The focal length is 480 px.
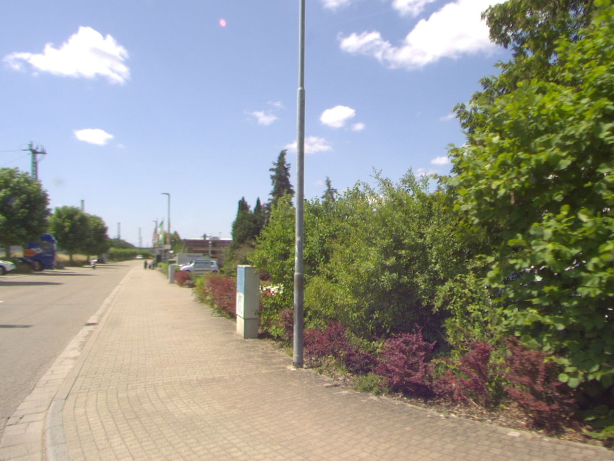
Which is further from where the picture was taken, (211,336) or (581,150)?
(211,336)

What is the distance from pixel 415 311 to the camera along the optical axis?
20.0ft

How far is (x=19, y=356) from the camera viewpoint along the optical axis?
7.92 m

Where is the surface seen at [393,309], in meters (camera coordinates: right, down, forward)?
(1.11, 0.96, 5.94)

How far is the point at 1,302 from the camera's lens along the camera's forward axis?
16762 mm

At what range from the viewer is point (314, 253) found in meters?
9.08

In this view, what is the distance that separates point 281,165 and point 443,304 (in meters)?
26.9

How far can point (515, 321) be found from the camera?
15.1 feet

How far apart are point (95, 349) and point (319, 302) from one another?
3914 millimetres

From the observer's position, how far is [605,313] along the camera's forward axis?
376 cm

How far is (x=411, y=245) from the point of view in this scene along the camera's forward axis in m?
6.00

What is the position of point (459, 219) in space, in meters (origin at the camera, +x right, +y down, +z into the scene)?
(1.82, -0.13, 5.53)

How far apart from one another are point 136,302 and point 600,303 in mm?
15887

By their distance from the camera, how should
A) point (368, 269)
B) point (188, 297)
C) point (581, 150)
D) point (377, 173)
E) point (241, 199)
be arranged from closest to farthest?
point (581, 150) → point (368, 269) → point (377, 173) → point (188, 297) → point (241, 199)

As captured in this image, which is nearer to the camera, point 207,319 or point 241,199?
point 207,319

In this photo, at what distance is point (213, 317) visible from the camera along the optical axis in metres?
12.8

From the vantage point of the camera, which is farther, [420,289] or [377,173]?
[377,173]

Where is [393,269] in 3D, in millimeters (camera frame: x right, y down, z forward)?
(1104, 469, 5957)

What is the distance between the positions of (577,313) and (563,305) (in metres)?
0.20

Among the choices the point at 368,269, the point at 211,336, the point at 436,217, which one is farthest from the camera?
the point at 211,336

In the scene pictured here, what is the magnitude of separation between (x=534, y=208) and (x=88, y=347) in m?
7.52

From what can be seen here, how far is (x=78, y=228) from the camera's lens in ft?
251

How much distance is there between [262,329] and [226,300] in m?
2.64
